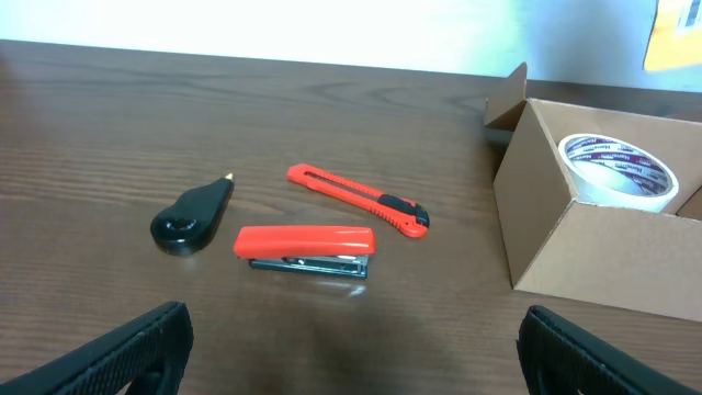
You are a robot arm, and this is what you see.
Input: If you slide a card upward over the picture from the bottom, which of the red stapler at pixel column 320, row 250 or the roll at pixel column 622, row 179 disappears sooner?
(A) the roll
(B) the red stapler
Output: (B)
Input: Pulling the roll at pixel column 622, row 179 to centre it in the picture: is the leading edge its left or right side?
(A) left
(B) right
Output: (A)
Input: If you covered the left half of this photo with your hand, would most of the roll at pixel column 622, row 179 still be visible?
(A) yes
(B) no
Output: (A)
